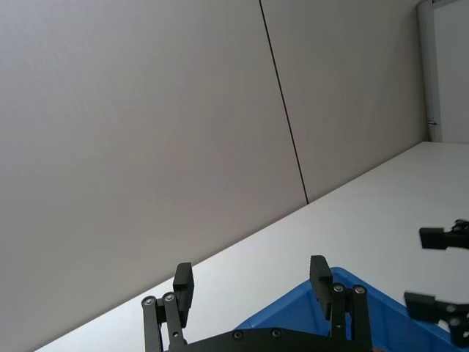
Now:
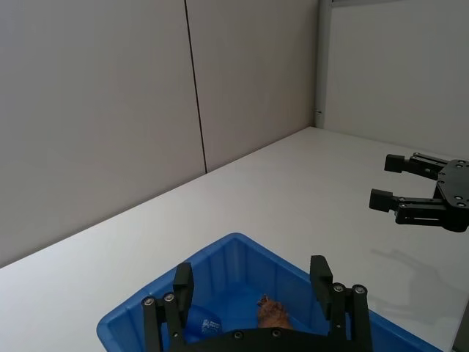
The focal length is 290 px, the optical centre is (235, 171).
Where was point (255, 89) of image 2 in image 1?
[351, 112]
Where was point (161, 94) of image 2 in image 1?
[257, 135]
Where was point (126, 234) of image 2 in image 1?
[235, 266]
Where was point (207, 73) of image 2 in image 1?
[299, 107]
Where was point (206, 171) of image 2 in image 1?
[307, 202]
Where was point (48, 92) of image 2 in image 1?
[166, 148]
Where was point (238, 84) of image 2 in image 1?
[332, 111]
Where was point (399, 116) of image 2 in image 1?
out of view
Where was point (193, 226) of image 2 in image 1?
[296, 259]
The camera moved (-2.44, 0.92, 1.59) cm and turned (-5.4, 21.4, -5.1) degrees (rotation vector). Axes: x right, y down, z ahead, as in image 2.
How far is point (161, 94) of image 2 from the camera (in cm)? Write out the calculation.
Match in image 1: (257, 135)
Lens distortion: small
Corrected for the turn = (257, 135) rotated by (5.4, -21.4, 5.1) degrees = (150, 102)
Shift in x = 150 - 161 = -11 px
Pixels from centre = 150 - 235 = -85 px
Depth = (focal length * move right - pixels from centre * move ahead) / shift = (290 * (-2.44) - (-85) * 1.59) / (-11) = (-707.6 - (-135.15)) / (-11) = -572.45 / (-11) = 52.0 cm
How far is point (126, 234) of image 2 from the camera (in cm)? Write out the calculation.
Match in image 1: (235, 266)
Lens distortion: small
Corrected for the turn = (235, 266) rotated by (5.4, -21.4, 5.1) degrees = (115, 237)
Shift in x = 115 - 126 = -11 px
Pixels from centre = 115 - 235 = -120 px
Depth = (focal length * move right - pixels from centre * move ahead) / shift = (290 * (-2.44) - (-120) * 1.59) / (-11) = (-707.6 - (-190.8)) / (-11) = -516.8 / (-11) = 47.0 cm
